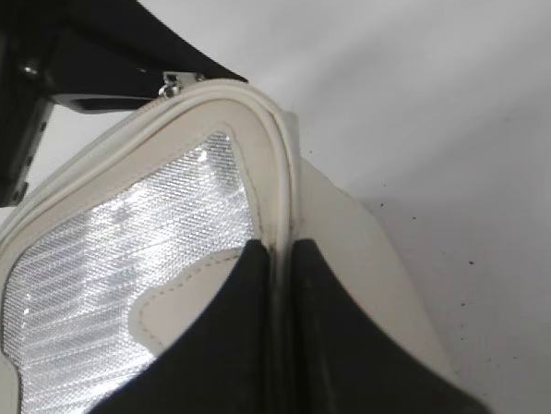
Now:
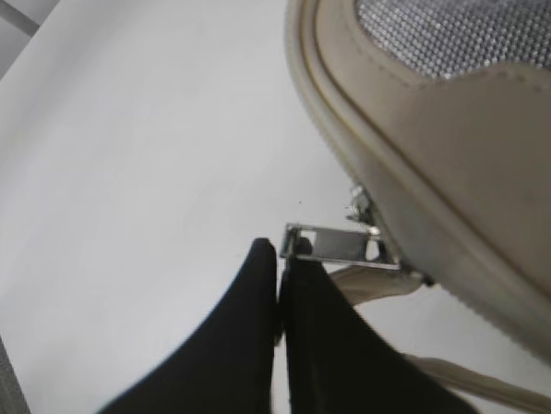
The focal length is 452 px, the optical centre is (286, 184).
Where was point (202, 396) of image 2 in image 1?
on the gripper
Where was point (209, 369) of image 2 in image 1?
on the gripper
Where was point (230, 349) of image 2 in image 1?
on the gripper
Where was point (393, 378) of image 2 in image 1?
on the gripper
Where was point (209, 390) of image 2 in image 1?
on the gripper
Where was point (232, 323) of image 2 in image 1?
on the gripper
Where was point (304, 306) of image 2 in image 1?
on the gripper
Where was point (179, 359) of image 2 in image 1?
on the gripper
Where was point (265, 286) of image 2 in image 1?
on the gripper
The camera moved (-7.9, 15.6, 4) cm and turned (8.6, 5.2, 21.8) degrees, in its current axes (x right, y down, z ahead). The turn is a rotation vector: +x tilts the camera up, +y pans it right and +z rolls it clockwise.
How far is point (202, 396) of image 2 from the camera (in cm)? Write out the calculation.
In image 1: it moves with the camera, so can't triangulate
Estimated depth ≈ 6.0 cm
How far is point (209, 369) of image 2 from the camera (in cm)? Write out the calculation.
In image 1: it moves with the camera, so can't triangulate
Estimated depth ≈ 6.7 cm
